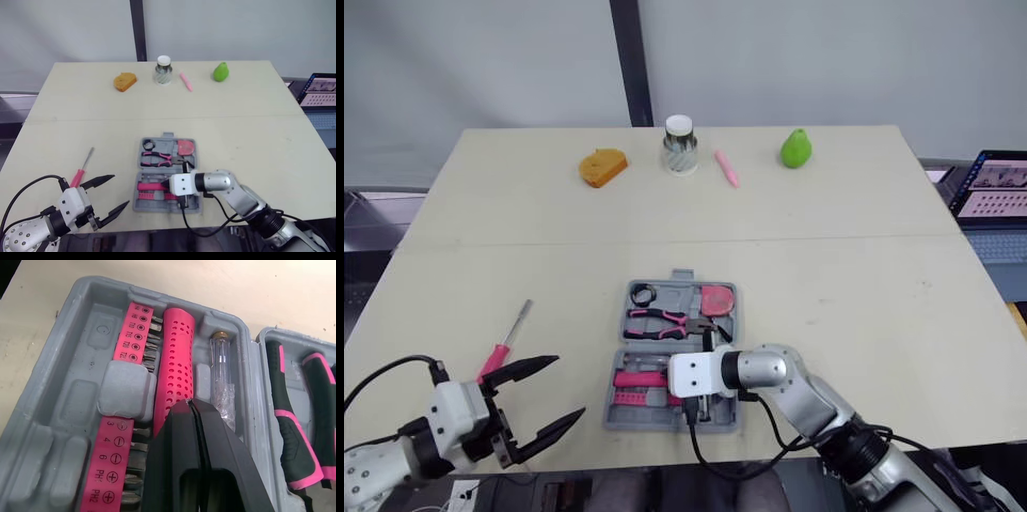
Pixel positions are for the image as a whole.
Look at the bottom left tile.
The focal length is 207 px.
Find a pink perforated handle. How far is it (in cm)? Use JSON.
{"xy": [175, 365], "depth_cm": 11.6}
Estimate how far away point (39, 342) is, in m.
0.118
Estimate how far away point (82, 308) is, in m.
0.119
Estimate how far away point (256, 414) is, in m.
0.111
